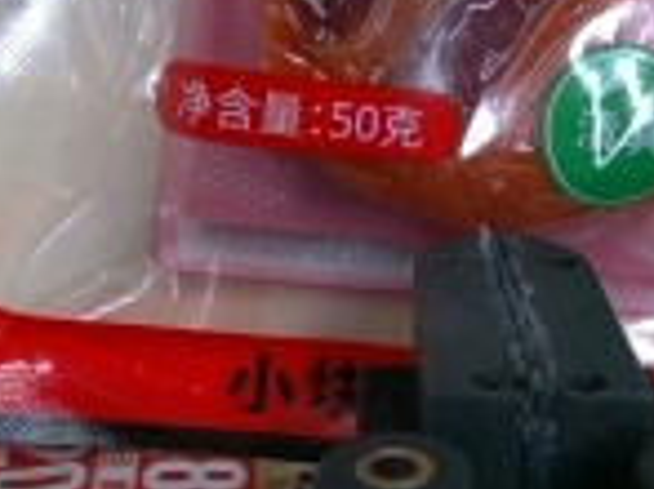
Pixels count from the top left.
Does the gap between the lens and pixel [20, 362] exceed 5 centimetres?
yes
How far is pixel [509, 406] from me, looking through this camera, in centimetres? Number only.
7.0
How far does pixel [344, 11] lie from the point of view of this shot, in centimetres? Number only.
8.9
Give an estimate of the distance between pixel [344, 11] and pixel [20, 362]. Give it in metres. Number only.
0.051
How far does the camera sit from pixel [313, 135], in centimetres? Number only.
9.2
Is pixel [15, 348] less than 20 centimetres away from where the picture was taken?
yes
